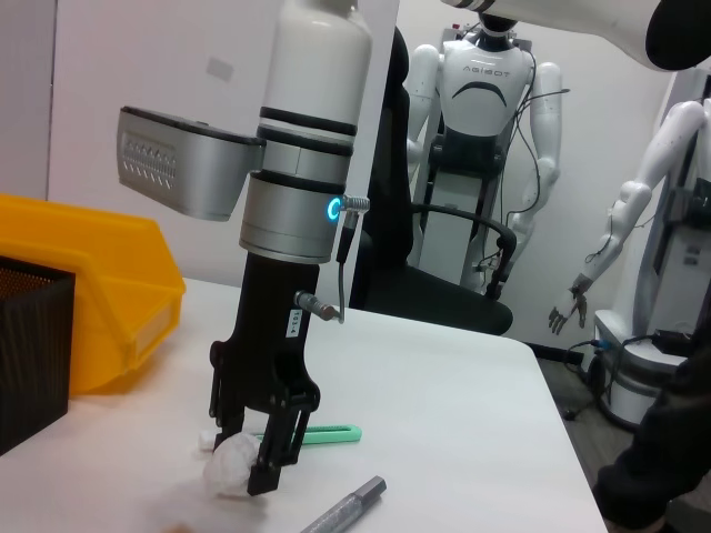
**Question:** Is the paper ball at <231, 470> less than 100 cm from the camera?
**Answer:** yes

